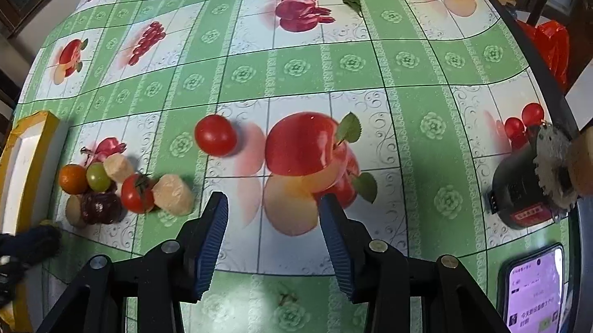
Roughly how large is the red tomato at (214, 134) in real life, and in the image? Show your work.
Real size ≈ 3.1 cm
Opposite edges: (204, 117), (226, 155)
Size in the image = sqrt((226 - 204)^2 + (155 - 117)^2) = 44 px
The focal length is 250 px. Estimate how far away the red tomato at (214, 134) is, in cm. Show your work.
Distance = focal length * real size / size in the image = 250 * 3.1 / 44 = 17.6 cm
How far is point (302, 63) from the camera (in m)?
0.217
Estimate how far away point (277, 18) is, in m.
0.258
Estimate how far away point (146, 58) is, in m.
0.282
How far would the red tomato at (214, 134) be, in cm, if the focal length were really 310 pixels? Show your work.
Distance = focal length * real size / size in the image = 310 * 3.1 / 44 = 21.8 cm
